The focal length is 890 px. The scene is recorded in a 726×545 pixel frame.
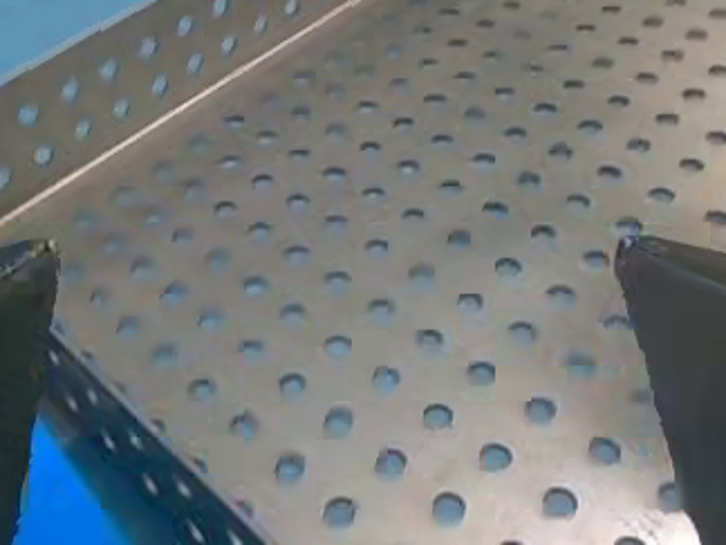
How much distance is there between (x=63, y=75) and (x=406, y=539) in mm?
162

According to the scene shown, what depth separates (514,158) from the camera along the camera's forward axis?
0.254 meters

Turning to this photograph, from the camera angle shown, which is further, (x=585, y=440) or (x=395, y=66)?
(x=395, y=66)

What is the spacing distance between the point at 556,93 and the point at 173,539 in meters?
0.174

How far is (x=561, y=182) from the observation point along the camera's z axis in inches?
9.66

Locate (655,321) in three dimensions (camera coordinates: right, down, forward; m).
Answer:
(0.032, 0.005, 0.103)

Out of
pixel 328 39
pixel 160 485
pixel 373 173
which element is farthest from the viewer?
pixel 328 39

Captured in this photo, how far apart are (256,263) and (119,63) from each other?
83 mm

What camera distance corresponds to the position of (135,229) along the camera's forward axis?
0.248m

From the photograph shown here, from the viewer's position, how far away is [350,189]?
0.825ft

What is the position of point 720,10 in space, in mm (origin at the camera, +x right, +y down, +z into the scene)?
(117, -87, 298)

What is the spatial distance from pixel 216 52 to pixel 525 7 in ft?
0.360

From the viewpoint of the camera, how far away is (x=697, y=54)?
0.280m

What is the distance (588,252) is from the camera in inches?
8.93

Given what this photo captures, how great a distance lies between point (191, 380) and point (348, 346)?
1.49 inches

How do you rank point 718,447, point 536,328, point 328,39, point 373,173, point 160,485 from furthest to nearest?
1. point 328,39
2. point 373,173
3. point 536,328
4. point 160,485
5. point 718,447

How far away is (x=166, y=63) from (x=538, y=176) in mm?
121

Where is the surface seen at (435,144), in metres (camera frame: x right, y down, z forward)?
(0.021, -0.038, 0.263)

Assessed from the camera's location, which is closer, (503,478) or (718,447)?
(718,447)

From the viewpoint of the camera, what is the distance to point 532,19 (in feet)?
1.000

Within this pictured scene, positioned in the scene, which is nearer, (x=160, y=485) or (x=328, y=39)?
(x=160, y=485)

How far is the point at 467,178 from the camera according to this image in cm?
25.0

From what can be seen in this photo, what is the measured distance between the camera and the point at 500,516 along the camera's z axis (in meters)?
0.180
